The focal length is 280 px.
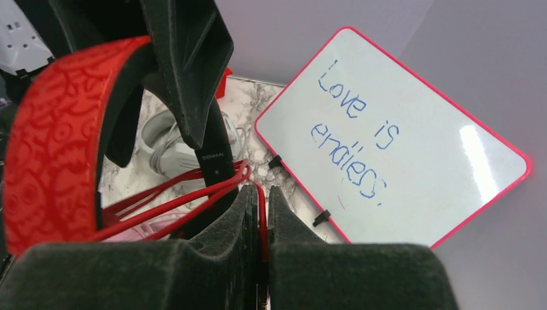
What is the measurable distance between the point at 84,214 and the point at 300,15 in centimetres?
71.6

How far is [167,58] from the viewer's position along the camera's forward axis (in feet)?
0.408

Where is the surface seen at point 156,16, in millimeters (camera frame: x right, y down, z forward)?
(-52, -61, 121)

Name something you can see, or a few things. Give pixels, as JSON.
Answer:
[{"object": "thin red cable", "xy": [261, 206]}]

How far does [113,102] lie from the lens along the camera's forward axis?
9.7 cm

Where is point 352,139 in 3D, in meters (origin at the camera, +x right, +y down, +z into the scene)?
(0.149, -0.034, 0.538)

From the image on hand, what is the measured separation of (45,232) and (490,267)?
59.4 cm

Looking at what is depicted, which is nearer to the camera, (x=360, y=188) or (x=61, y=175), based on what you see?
(x=61, y=175)

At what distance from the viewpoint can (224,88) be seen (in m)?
0.694

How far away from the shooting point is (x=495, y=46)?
0.493 metres

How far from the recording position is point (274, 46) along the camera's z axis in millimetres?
749

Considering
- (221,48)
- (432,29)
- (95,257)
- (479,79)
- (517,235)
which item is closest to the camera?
(95,257)

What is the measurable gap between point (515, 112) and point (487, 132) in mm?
59

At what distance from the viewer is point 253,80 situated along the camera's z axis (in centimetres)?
81.4

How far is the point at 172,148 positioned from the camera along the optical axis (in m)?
0.483

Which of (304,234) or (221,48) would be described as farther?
(221,48)

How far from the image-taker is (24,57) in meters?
0.425

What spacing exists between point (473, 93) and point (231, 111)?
1.685 feet
